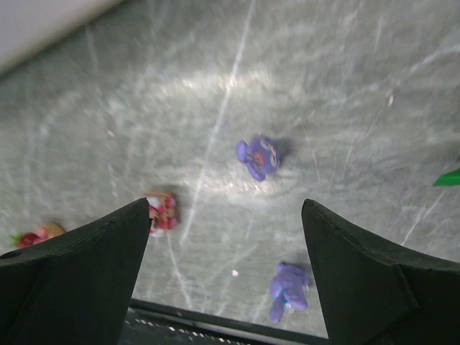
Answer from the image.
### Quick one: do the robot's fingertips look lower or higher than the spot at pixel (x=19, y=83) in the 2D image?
lower

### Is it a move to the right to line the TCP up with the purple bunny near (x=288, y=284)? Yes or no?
yes

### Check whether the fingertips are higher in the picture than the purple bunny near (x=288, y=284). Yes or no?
yes

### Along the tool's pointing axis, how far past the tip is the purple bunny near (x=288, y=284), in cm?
1.4

